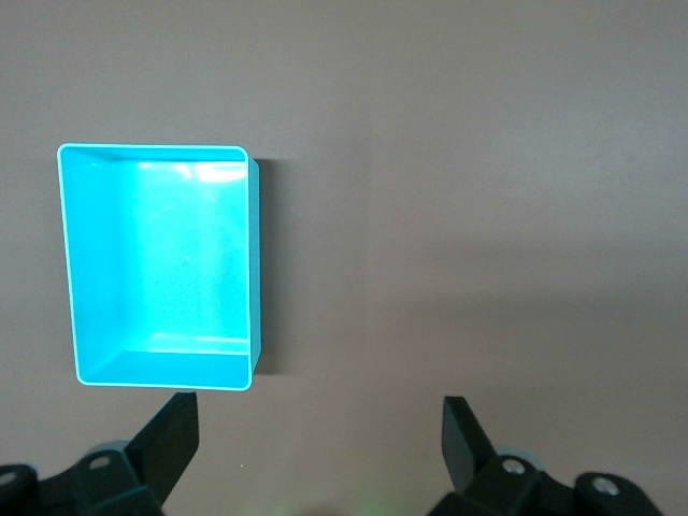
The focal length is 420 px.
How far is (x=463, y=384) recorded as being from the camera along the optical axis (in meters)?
0.655

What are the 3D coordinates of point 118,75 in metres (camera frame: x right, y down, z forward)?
(-0.328, -0.268, 0.593)

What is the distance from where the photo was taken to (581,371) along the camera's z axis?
2.124 ft

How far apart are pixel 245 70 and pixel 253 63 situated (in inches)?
0.55

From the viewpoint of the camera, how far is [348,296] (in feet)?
2.087

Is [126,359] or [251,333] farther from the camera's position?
[126,359]

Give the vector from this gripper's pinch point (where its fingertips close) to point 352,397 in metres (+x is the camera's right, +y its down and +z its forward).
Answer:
(0.018, 0.152, 0.497)

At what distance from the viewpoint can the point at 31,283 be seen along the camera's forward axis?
64.2cm

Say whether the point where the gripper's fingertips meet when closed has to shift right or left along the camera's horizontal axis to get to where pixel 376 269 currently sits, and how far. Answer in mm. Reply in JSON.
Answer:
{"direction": "right", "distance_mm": 55}

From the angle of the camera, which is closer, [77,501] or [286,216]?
[77,501]

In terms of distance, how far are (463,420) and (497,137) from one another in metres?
0.550

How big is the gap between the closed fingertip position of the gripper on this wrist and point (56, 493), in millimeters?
88

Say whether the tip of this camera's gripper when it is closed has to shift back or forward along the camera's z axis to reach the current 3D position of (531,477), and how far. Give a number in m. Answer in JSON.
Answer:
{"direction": "back", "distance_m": 0.063}

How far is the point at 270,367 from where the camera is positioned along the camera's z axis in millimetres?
656

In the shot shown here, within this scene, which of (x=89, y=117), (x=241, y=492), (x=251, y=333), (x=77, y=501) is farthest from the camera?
(x=241, y=492)

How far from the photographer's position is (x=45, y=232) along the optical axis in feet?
2.065

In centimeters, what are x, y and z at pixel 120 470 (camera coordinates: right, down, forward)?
(-5.6, 5.1, 10.1)

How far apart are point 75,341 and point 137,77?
37.6 cm

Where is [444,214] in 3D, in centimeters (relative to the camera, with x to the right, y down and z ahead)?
(14.3, -7.1, 61.5)

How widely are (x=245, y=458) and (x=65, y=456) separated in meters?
0.302

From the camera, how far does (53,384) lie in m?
0.667

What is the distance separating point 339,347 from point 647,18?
2.089ft

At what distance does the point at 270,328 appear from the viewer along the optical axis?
0.646m

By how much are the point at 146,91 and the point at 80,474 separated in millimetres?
620

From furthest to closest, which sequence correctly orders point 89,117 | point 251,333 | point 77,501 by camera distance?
1. point 89,117
2. point 251,333
3. point 77,501

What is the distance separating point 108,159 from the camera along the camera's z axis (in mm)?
594

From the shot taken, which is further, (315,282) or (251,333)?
(315,282)
